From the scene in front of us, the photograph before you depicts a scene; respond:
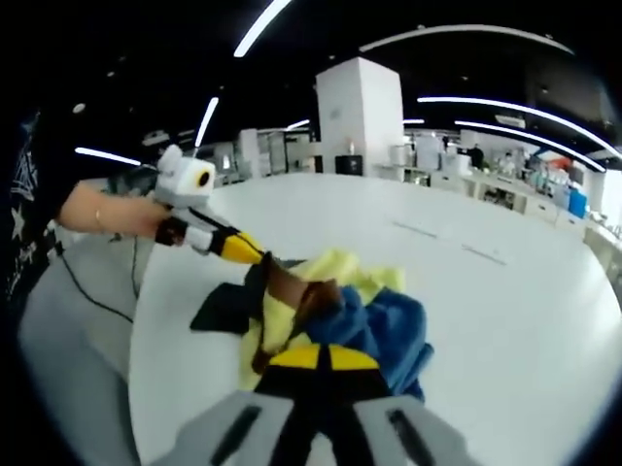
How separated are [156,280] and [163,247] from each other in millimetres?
207

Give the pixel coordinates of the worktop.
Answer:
(506, 292)

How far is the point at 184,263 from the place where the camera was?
0.364 m

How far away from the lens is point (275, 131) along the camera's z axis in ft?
18.045

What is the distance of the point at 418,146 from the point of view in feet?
6.564

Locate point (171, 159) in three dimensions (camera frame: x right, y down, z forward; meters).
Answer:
(-0.186, -0.116, 0.187)

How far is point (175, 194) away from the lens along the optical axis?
19.6 cm

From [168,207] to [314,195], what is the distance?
65.2 cm

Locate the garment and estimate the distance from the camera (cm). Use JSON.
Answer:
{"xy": [360, 311], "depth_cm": 15.8}

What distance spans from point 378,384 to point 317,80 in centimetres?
393.3

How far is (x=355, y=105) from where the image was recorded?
2338mm

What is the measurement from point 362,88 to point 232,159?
4475mm

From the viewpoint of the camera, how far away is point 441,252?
0.334 m

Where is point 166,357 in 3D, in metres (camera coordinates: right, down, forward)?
(-0.175, 0.121, 0.161)

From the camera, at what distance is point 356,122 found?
8.067ft

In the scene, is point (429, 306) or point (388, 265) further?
point (388, 265)

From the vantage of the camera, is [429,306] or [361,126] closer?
[429,306]

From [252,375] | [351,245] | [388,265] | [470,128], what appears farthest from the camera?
[470,128]

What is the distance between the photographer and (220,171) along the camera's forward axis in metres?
5.132
